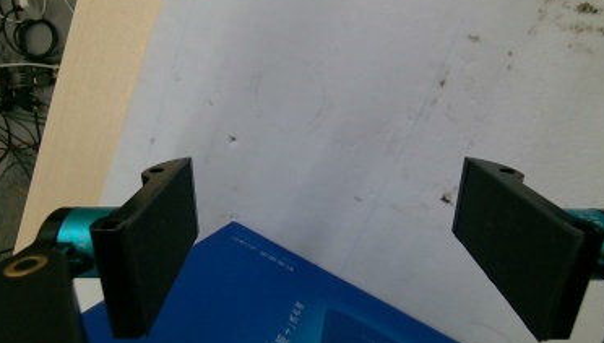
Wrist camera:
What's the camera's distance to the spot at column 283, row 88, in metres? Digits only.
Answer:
0.251
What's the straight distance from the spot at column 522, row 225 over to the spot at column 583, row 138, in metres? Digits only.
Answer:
0.180
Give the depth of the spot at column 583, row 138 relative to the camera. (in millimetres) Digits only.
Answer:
215
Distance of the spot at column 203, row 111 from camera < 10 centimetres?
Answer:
Nope.
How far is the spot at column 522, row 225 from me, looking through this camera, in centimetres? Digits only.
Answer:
8.3
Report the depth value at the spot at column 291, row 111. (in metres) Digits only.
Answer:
0.252
